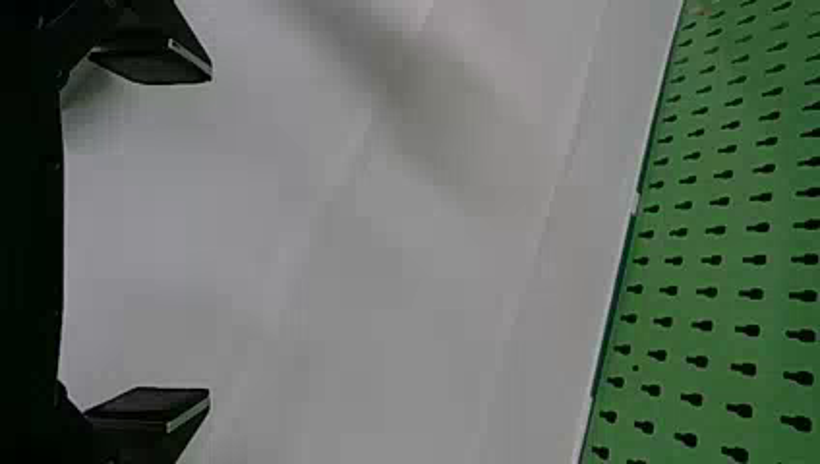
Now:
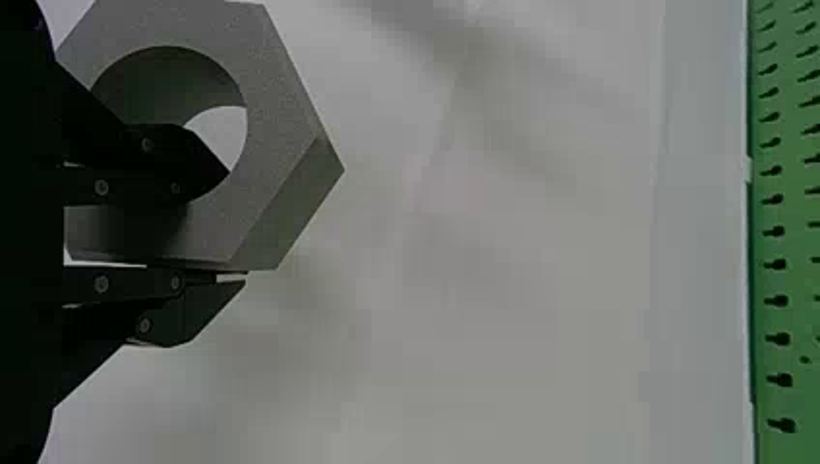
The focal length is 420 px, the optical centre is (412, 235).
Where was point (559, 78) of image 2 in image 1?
[483, 104]
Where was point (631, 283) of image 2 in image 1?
[511, 292]
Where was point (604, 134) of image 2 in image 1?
[514, 160]
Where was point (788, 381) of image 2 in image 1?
[620, 383]
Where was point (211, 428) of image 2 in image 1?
[115, 385]
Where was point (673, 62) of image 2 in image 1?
[591, 101]
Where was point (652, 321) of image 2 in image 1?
[523, 326]
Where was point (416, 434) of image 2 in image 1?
[300, 402]
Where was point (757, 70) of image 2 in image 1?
[662, 117]
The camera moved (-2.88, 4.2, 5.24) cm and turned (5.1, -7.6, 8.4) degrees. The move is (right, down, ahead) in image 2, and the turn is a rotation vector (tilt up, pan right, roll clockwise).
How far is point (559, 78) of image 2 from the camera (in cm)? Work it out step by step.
In image 1: (483, 104)
Lens distortion: small
With the camera's turn undone = (483, 104) rotated by (-5.1, 7.6, -8.4) degrees = (522, 128)
Disparity in y = 128 - 78 = 50 px
Pixels from centre = 128 - 235 = -107 px
Depth = (focal length * move down - pixels from centre * move ahead) / disparity = (420 * 4.2 - (-107) * 5.24) / 50 = (1764 - (-560.68)) / 50 = 2324.68 / 50 = 46.5 cm
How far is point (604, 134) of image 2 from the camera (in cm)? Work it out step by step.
In image 1: (514, 160)
Lens distortion: small
With the camera's turn undone = (514, 160) rotated by (-5.1, 7.6, -8.4) degrees = (563, 177)
Disparity in y = 177 - 134 = 43 px
Pixels from centre = 177 - 235 = -58 px
Depth = (focal length * move down - pixels from centre * move ahead) / disparity = (420 * 4.2 - (-58) * 5.24) / 43 = (1764 - (-303.92)) / 43 = 2067.92 / 43 = 48.1 cm
